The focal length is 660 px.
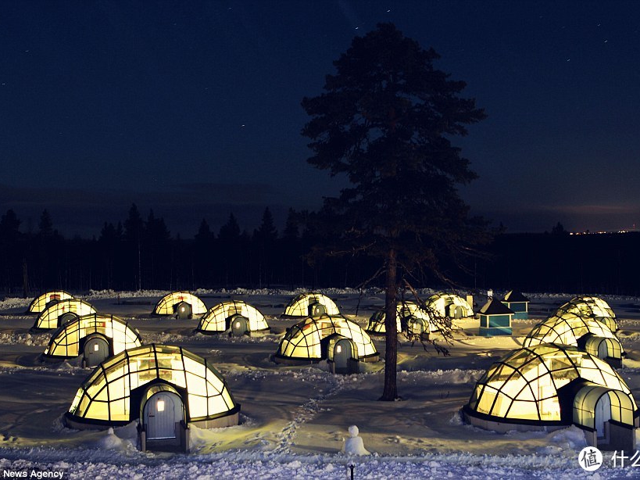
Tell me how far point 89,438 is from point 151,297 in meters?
63.4

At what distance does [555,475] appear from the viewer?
1482cm

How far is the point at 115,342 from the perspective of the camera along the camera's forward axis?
1351 inches

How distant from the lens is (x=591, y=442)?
56.1 feet

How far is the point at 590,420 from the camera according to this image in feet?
59.1

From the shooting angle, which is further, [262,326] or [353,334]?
[262,326]

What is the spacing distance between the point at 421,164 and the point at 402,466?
444 inches

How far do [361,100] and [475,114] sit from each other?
159 inches

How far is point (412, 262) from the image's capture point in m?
22.5

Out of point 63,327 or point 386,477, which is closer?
point 386,477

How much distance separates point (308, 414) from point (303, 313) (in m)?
34.6

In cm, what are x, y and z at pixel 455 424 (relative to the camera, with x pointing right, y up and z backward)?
(406, -555, -1976)

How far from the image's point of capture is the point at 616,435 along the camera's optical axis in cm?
1721

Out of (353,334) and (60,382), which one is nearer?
(60,382)

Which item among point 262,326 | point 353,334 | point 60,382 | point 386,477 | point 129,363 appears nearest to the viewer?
point 386,477

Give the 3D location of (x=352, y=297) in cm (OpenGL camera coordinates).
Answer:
(374, -669, -7687)

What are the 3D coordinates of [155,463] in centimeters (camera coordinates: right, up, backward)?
(-401, -542, -1615)

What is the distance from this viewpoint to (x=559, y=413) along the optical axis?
61.0 ft

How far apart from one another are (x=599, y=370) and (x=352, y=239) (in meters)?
8.97

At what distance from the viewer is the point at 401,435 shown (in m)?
18.5

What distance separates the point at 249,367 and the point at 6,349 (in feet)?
50.5

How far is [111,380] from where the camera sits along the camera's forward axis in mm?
19829

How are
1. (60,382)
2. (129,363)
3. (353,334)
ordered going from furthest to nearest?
(353,334) → (60,382) → (129,363)
